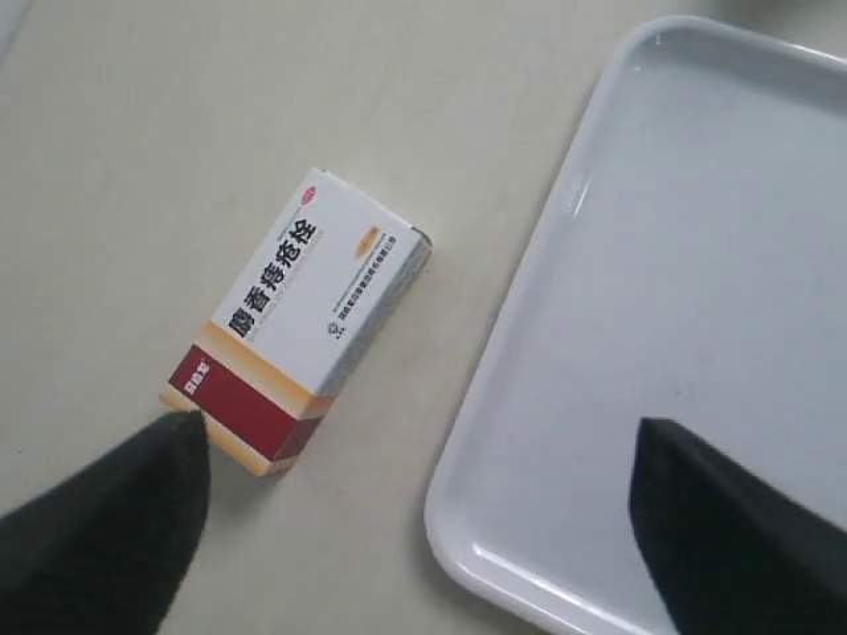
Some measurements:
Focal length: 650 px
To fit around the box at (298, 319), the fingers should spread 0.064 m.
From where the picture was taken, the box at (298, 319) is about 0.276 m away.
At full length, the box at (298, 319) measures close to 0.123 m.
